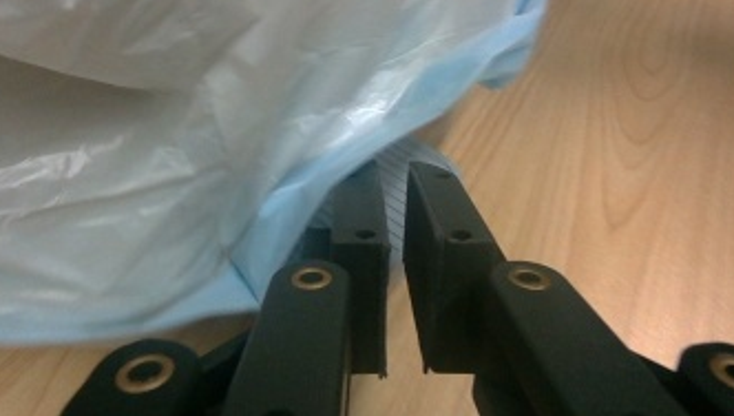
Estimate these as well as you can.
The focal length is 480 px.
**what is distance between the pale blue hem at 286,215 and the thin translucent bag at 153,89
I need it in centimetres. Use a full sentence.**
The pale blue hem at 286,215 and the thin translucent bag at 153,89 are 2.7 centimetres apart.

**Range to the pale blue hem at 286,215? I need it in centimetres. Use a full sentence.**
The distance between the lens and the pale blue hem at 286,215 is 7.7 centimetres.

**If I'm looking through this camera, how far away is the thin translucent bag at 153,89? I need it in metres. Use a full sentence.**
The camera is separated from the thin translucent bag at 153,89 by 0.065 metres.

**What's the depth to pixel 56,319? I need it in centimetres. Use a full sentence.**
Pixel 56,319 appears at a camera distance of 7.6 centimetres.

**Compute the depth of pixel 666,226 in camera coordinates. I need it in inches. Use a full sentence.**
Pixel 666,226 appears at a camera distance of 6.4 inches.

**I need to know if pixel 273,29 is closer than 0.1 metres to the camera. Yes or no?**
Yes.

